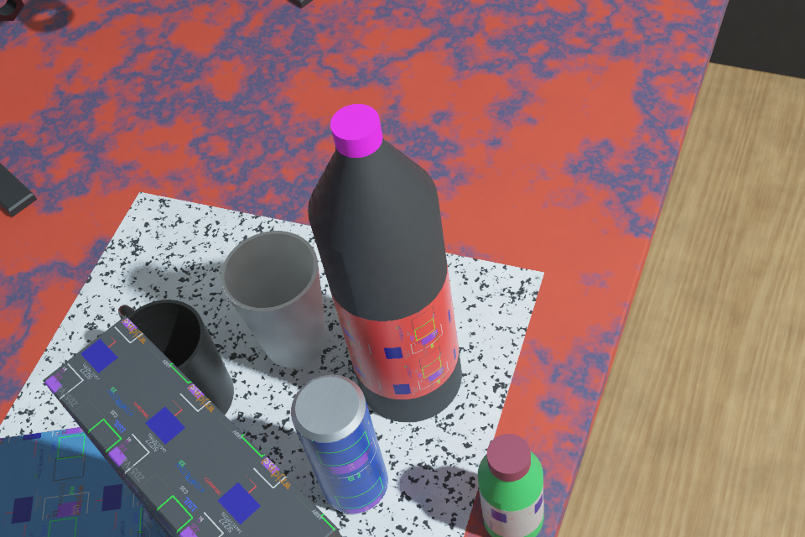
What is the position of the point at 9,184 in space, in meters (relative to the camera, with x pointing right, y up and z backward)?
(-0.400, 0.086, -1.050)

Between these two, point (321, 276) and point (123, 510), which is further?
point (321, 276)

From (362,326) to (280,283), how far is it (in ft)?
0.56

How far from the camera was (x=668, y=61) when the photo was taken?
106.0 centimetres

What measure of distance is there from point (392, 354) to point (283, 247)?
154 millimetres

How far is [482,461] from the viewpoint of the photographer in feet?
2.42

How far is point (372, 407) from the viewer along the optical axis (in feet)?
2.81

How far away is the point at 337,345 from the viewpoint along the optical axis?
90.5 cm

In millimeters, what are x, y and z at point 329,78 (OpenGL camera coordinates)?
(-78, 203, -1104)

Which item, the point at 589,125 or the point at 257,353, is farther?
the point at 589,125

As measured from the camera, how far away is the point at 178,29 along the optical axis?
3.868ft

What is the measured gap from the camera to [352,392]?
721 millimetres

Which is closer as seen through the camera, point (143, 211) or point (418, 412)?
point (418, 412)

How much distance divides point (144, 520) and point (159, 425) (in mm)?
278

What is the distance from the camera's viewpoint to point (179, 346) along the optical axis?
887mm

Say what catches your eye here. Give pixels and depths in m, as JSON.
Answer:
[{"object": "cup", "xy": [274, 283], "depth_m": 0.889}, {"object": "can", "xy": [340, 443], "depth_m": 0.710}]

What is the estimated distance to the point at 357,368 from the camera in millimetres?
816

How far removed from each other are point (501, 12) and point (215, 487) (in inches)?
30.22
